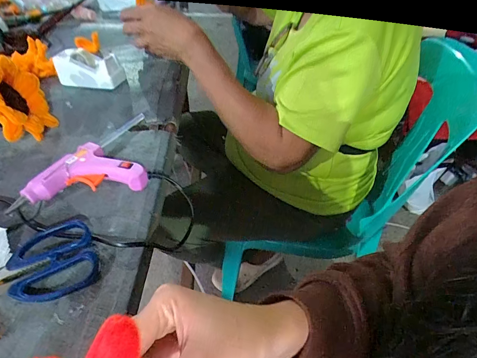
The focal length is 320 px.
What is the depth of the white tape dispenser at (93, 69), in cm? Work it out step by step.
Edges: (53, 65), (125, 72)
Actual span ≈ 11.5 cm
Span in the image = √((125 − 53)² + (72 − 65)²) = 72 px
Depth = focal length × actual span ÷ span in the image = 320 × 11.5 ÷ 72 = 51.1 cm
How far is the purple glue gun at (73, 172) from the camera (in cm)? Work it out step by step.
Edges: (8, 207), (147, 184)
Actual span ≈ 16.8 cm
Span in the image = √((147 − 8)² + (207 − 184)²) = 141 px
Depth = focal length × actual span ÷ span in the image = 320 × 16.8 ÷ 141 = 38.1 cm
